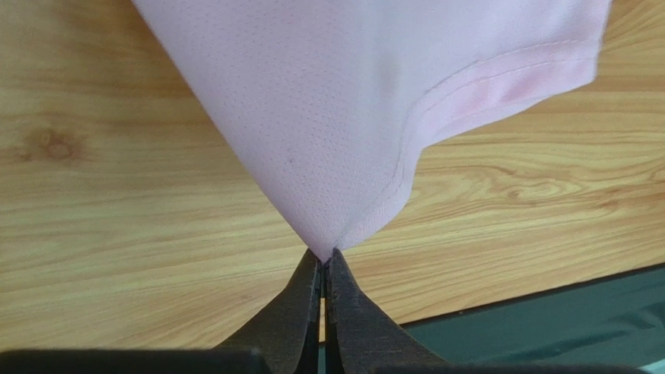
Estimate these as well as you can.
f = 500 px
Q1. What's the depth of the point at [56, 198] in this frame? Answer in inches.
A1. 5.9

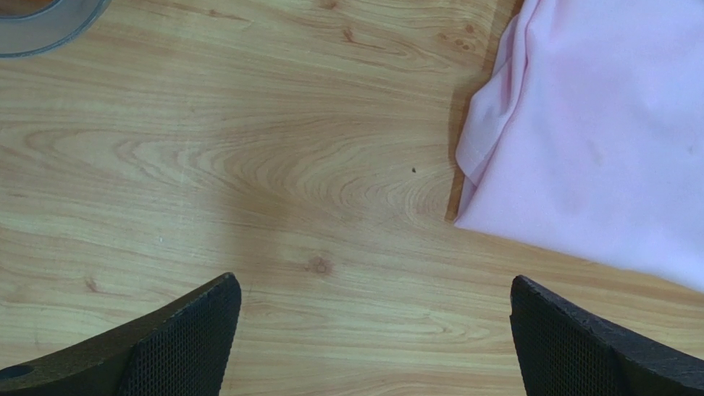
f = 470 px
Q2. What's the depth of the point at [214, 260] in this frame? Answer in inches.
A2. 11.2

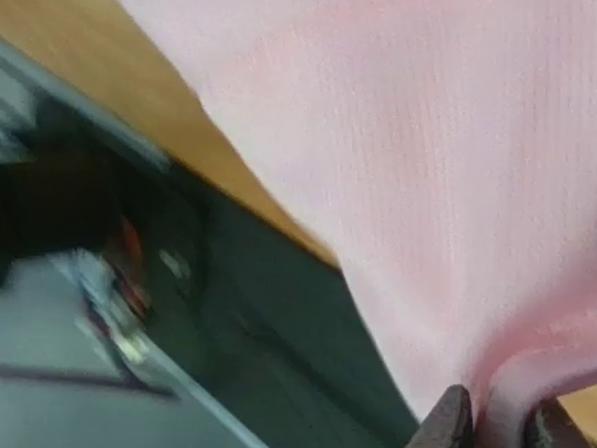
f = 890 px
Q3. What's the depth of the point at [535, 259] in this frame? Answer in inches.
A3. 6.2

